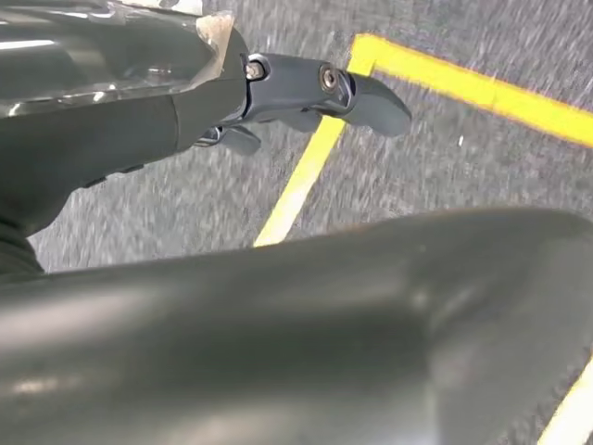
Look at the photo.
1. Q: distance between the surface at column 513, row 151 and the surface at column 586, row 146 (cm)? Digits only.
8.2
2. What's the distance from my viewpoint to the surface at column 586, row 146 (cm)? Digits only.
46.9
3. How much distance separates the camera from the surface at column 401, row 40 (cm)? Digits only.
54.6
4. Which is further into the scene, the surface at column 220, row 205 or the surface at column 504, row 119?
surface at column 220, row 205
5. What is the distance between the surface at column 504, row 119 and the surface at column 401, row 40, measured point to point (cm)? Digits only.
17.6
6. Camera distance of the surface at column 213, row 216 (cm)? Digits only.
61.7
